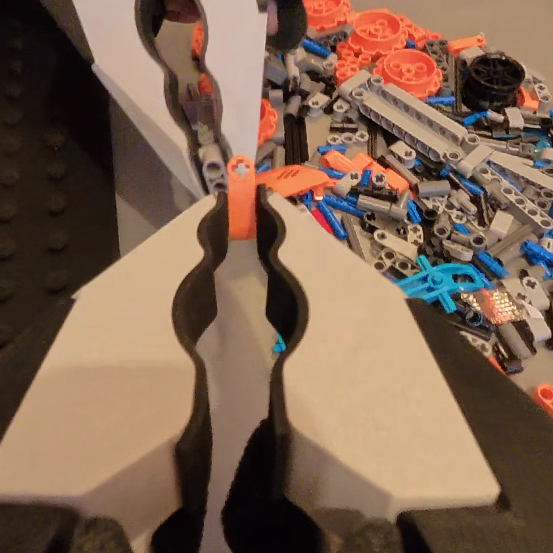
Is it more than 20 cm from the camera to the spot at pixel (26, 170)?
Options: Yes | No
-> Yes
camera to the spot at pixel (335, 497) distance pls
Options: 27.0 cm | 7.2 cm | 52.5 cm | 13.9 cm
-> 7.2 cm
How far from the camera would you say the spot at pixel (547, 120) is?
Options: 15.9 cm | 30.1 cm | 57.1 cm | 8.4 cm
-> 30.1 cm
distance the spot at pixel (547, 120) and the spot at pixel (240, 166)
Options: 44.9 cm | 23.0 cm | 171.5 cm | 87.8 cm
-> 23.0 cm
The spot at pixel (496, 473) — depth?
Options: 15.1 cm | 7.0 cm | 1.5 cm | 3.3 cm
-> 7.0 cm
